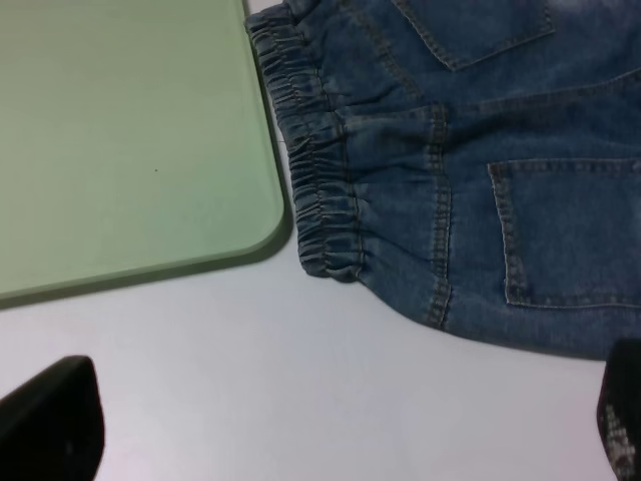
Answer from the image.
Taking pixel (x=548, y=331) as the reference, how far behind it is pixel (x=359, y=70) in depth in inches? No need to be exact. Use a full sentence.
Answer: From the viewpoint, pixel (x=359, y=70) is farther than pixel (x=548, y=331) by approximately 3 inches.
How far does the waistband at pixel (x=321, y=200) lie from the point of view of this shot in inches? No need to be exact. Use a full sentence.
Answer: The waistband at pixel (x=321, y=200) is at a depth of 16 inches.
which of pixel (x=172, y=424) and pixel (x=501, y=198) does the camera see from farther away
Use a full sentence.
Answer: Comparing pixel (x=501, y=198) and pixel (x=172, y=424), the more distant object is pixel (x=501, y=198).
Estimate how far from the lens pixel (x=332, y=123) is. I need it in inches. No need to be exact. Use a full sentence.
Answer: In this image, the depth of pixel (x=332, y=123) is roughly 17 inches.
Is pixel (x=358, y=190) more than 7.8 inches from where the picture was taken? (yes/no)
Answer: Yes.
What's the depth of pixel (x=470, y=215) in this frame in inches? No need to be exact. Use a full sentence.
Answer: The scene depth at pixel (x=470, y=215) is 16 inches.
